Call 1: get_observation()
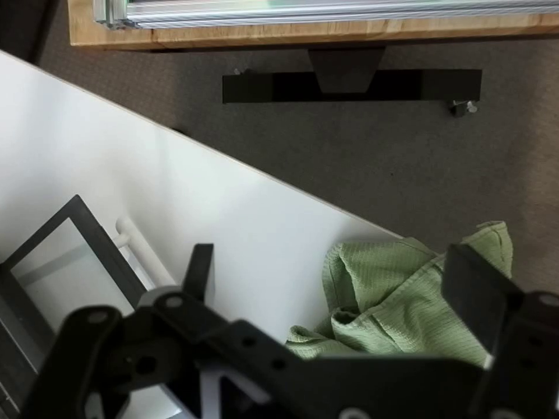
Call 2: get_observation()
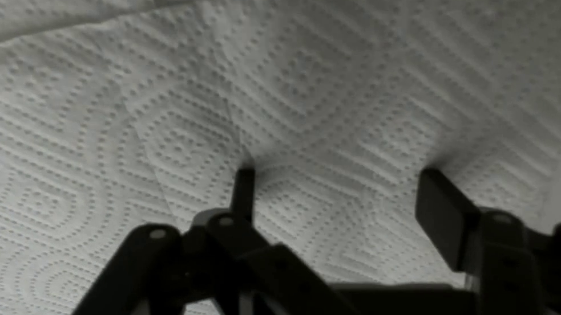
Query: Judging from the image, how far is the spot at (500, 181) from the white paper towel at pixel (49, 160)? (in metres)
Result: approx. 0.169 metres
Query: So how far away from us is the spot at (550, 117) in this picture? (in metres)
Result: approx. 0.146 metres
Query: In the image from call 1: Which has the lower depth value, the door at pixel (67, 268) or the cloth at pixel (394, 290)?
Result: the cloth
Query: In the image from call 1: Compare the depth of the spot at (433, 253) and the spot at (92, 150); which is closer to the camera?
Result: the spot at (433, 253)
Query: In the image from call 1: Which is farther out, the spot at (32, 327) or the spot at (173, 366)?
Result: the spot at (32, 327)
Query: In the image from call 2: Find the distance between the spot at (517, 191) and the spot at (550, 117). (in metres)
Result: approx. 0.035 metres
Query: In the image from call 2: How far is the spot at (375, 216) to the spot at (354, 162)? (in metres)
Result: approx. 0.032 metres
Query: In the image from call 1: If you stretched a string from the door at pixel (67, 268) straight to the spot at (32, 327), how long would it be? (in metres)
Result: approx. 0.077 metres
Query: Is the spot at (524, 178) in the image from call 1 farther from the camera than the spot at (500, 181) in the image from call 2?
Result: yep
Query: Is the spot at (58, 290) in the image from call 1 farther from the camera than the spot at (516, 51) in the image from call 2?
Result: yep
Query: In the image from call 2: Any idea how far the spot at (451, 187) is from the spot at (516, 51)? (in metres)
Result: approx. 0.048 metres
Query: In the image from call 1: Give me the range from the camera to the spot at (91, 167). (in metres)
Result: approx. 0.486 metres
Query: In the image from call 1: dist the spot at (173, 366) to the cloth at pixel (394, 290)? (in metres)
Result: approx. 0.321 metres
